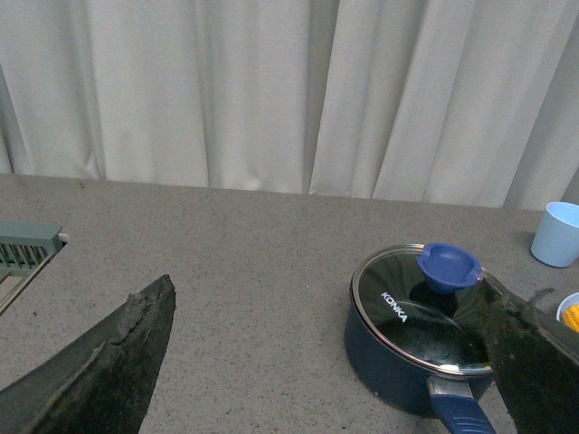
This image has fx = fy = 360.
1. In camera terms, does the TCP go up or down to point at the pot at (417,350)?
down
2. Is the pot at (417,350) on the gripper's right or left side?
right
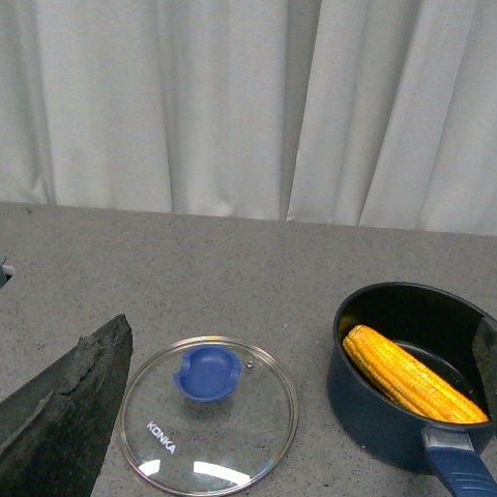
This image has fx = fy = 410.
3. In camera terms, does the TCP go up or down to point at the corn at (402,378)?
down
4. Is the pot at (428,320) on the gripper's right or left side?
right
